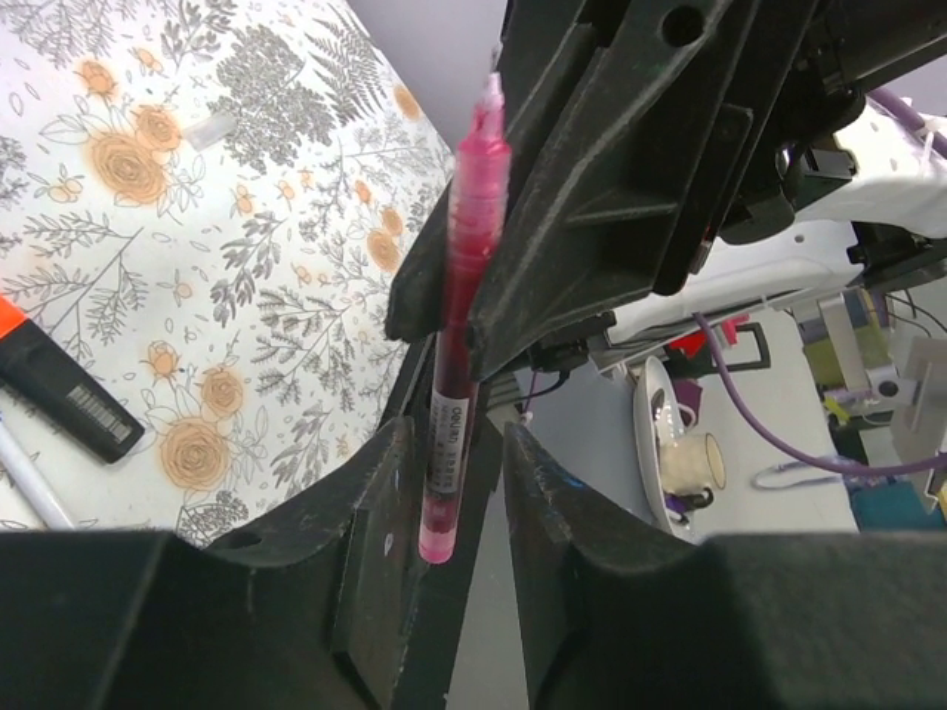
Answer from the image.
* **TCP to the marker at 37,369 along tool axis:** 7.6 centimetres
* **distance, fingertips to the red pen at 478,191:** 7.2 centimetres
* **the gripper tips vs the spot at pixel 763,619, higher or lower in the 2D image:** higher
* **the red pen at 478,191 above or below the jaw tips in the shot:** above
